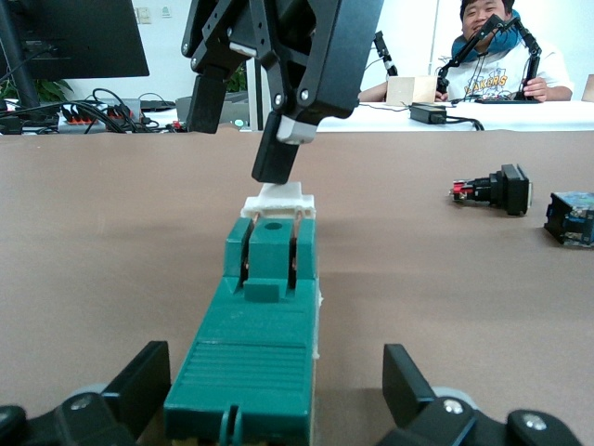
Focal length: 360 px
(1) Give me the depth of the load switch at (264, 344).
(1) 44.4 cm (2) 12.4 cm (3) 19.0 cm (4) 29.0 cm
Solution: (2)
(2) Kindly provide the distance between the load switch at (264, 344) and the spot at pixel (69, 58).
(1) 36.1 cm (2) 108.1 cm (3) 62.5 cm
Solution: (2)
(3) depth of the spot at pixel (236, 42)
(1) 34.6 cm (2) 21.4 cm (3) 13.2 cm
Solution: (2)
(4) Given 7 cm, is the spot at pixel (196, 330) nearer the camera than that?
(1) No (2) Yes
Solution: (1)
(5) how far the spot at pixel (550, 207) from the spot at pixel (117, 198)
(1) 38.8 cm (2) 22.1 cm
Solution: (1)
